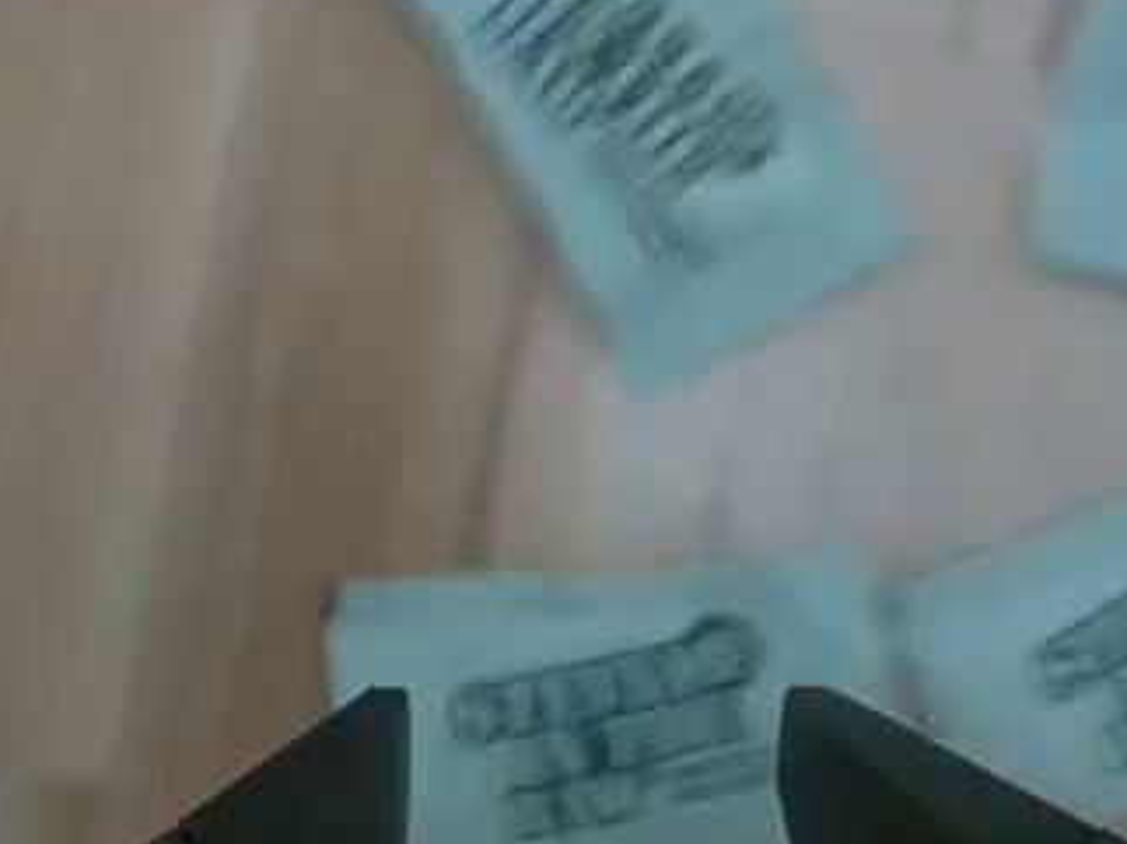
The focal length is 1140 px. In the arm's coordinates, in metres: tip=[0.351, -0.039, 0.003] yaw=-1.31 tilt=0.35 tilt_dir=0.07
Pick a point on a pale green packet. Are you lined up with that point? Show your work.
Pale green packet: pixel (652, 96)
Spot straight below the gripper: (572, 697)
Error right in the picture: about 0.008 m
Error up in the picture: about 0.066 m
Picture right, in the arm's axes = (cos(yaw), sin(yaw)) = (cos(-1.31), sin(-1.31)) = (0.258, -0.966)
Picture up, in the arm's axes = (-sin(yaw), cos(yaw)) = (0.966, 0.258)
Move = error right * picture right + error up * picture up = 0.008 * (0.258, -0.966) + 0.066 * (0.966, 0.258) = (0.066, 0.009) m
Goal = tip + move = (0.351, -0.039) + (0.066, 0.009) = (0.417, -0.030) m
Distance to move = sqrt(0.066^2 + 0.009^2) = 0.067 m
Lined up (within 0.02 m)? 0.067 >= 0.02, so no
